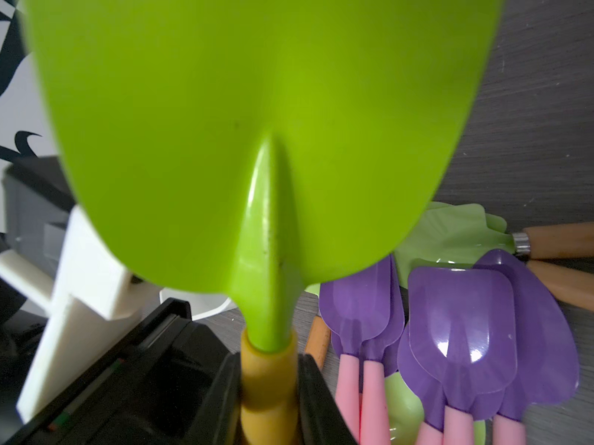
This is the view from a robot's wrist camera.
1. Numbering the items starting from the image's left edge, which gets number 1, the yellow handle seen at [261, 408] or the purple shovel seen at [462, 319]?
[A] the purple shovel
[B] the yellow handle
B
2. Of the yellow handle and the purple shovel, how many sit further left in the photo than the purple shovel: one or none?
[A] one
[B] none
A
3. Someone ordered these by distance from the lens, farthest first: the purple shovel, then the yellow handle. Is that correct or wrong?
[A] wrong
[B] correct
B
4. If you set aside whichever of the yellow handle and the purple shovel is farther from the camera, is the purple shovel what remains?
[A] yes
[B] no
B
